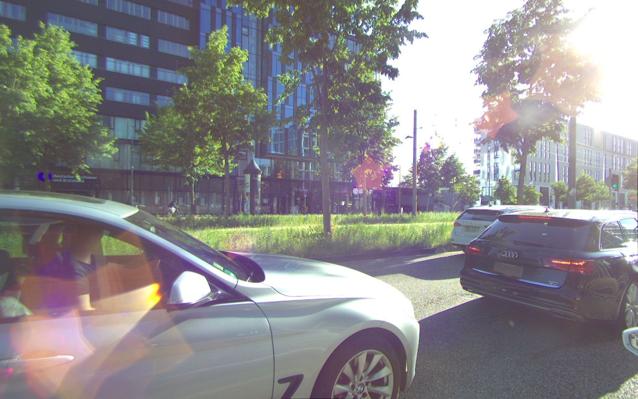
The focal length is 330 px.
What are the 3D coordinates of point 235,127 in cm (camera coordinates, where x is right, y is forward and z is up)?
(-513, 1942, 422)

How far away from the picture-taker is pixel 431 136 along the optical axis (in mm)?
43880

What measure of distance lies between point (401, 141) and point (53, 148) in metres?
24.6

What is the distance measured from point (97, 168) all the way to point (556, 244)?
4318 cm

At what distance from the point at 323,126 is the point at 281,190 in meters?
39.0

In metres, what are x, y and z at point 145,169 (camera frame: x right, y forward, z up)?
(-20.98, 38.99, 3.76)

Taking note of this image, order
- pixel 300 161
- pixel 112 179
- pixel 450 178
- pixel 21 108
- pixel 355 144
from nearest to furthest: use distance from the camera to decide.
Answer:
pixel 21 108 < pixel 355 144 < pixel 450 178 < pixel 112 179 < pixel 300 161

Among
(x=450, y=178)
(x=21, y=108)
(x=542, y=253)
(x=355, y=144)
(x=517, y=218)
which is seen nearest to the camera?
(x=542, y=253)

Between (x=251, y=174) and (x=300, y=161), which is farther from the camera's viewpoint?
(x=300, y=161)

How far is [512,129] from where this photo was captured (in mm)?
13010

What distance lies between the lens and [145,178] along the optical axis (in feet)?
128

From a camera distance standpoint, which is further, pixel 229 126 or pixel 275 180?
pixel 275 180

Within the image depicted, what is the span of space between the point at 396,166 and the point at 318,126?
3004 centimetres

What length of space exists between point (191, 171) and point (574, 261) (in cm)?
2772

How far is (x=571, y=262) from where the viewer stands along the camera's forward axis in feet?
12.0

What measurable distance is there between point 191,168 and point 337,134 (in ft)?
41.6

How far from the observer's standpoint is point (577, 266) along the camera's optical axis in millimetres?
3690

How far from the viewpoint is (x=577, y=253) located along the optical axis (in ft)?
12.1

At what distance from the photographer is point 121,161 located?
37.9 metres

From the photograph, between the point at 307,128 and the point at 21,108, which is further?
the point at 21,108

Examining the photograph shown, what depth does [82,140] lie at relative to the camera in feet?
78.0

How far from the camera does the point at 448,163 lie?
28.7m

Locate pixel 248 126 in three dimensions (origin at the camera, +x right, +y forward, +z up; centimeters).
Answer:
(-421, 1873, 414)
